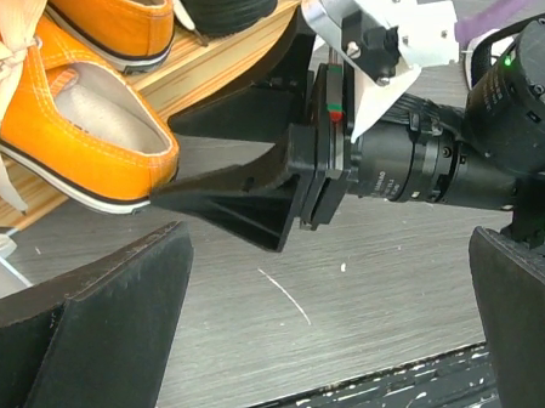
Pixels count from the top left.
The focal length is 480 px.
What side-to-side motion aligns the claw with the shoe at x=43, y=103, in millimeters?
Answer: 157 mm left
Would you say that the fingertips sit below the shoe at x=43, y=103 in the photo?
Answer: yes
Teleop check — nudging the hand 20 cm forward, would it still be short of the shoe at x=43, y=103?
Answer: no
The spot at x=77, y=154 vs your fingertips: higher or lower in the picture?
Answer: higher
